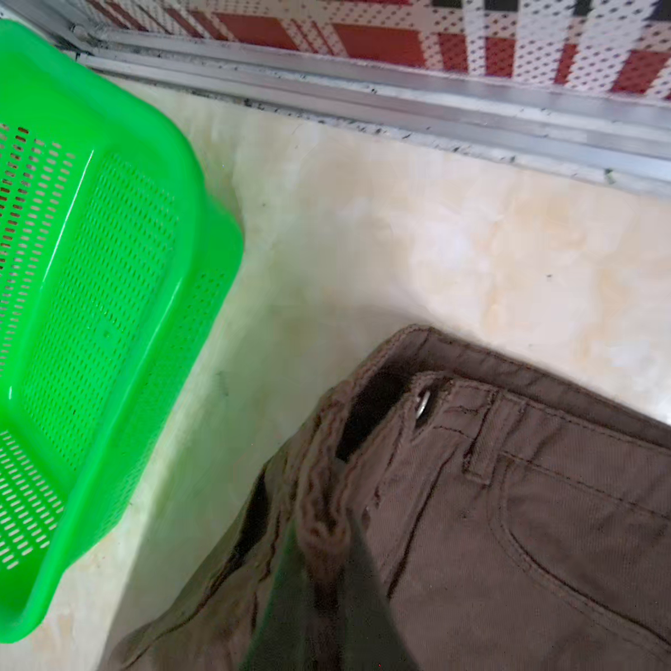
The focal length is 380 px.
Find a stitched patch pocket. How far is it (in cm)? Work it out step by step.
Pixel: (629, 569)
Edges: (577, 609), (625, 504)
Size in the image = sqrt((625 - 577)^2 + (609 - 504)^2) = 115 px
Actual size: about 5.1 cm
Distance = focal length * actual size / size in the image = 380 * 5.1 / 115 = 16.9 cm
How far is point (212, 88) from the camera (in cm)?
32.3
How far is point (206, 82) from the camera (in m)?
0.326
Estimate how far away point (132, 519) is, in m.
0.353
